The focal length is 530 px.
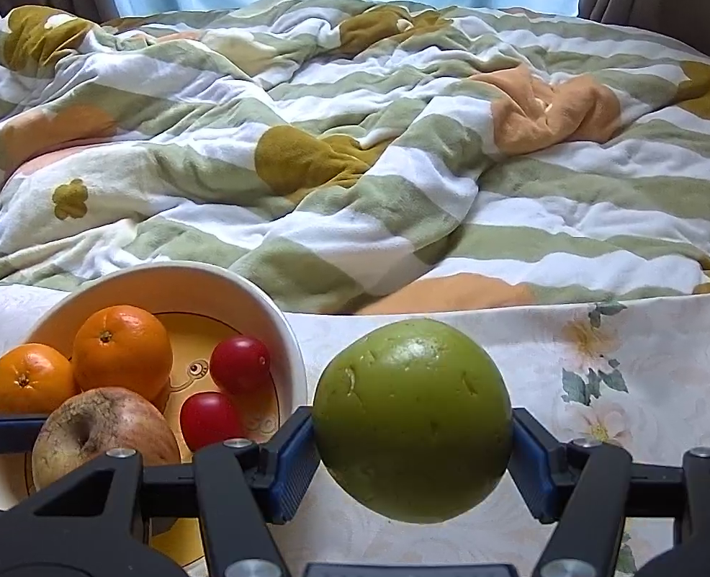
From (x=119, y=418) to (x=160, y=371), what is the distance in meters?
0.06

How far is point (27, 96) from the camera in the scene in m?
0.88

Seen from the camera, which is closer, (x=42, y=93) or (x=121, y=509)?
(x=121, y=509)

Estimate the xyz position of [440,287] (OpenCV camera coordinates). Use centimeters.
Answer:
(8.0, -0.2, 50.0)

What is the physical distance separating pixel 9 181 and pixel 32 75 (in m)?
0.28

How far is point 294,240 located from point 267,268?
38 mm

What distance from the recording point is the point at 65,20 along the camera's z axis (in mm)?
895

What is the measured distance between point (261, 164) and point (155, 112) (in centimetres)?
29.9

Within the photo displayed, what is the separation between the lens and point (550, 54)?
2.760ft

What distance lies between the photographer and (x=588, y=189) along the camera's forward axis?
2.042 ft

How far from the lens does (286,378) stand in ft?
0.82

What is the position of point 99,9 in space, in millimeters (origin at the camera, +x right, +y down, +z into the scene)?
(-733, -768, 1231)

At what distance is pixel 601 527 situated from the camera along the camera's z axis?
64 mm

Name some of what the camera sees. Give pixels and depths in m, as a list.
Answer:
- bowl (286,331): 0.258 m
- green apple (412,418): 0.111 m

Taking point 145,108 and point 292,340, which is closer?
point 292,340

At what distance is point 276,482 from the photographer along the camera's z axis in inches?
3.77

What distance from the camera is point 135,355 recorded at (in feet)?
0.82

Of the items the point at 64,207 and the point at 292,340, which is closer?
the point at 292,340
